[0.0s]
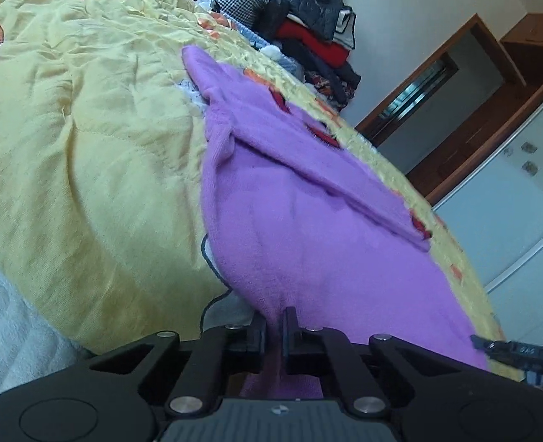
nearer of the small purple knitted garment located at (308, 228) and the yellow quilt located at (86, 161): The yellow quilt.
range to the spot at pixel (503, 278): 41.0 in.
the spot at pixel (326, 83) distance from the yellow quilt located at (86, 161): 88.2 in.
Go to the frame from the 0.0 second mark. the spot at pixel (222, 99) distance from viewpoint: 10.6 in.
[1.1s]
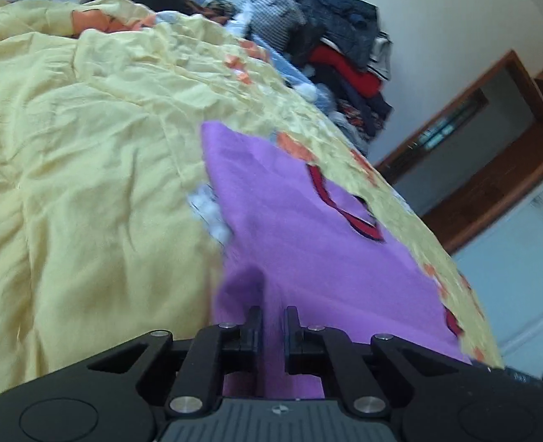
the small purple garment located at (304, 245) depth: 10.7 in.
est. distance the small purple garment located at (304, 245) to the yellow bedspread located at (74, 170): 7.6 in.
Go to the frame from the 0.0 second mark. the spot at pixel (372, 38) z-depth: 87.1 in.
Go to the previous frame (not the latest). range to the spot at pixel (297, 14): 69.6 in.
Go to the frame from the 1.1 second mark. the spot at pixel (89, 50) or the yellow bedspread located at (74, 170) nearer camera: The yellow bedspread located at (74, 170).
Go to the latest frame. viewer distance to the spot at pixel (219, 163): 9.7 in.
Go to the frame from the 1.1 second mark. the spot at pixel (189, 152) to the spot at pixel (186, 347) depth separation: 6.4 in.
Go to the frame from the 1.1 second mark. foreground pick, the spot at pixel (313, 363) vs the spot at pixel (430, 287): The spot at pixel (313, 363).
